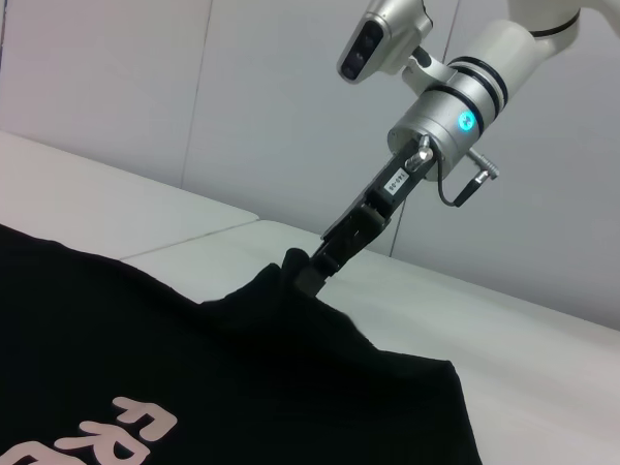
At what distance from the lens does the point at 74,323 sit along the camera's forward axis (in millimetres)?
479

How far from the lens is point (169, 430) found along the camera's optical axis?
0.380 m

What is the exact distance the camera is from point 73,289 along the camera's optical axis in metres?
0.532

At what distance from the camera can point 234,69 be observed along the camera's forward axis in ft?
2.998

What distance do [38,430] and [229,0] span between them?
0.699 m

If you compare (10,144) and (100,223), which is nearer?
(100,223)

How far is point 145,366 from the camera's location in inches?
17.40

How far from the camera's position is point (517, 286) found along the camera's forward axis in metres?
0.822

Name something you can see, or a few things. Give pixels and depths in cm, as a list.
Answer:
- pale wall (230, 104): 92.8 cm
- shirt (127, 353): 45.4 cm

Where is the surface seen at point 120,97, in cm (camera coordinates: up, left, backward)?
(21.2, 29.8, -98.8)

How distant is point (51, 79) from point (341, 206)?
0.525 metres

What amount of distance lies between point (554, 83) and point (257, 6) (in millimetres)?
406

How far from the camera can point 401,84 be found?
835 millimetres

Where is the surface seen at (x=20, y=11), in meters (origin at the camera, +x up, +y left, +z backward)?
(0.356, 0.467, -1.014)

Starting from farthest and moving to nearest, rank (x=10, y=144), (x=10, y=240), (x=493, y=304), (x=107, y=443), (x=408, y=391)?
(x=10, y=144) → (x=493, y=304) → (x=10, y=240) → (x=408, y=391) → (x=107, y=443)

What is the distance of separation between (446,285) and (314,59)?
35.5cm

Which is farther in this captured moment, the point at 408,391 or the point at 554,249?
the point at 554,249

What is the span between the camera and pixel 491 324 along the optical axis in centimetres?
69.5
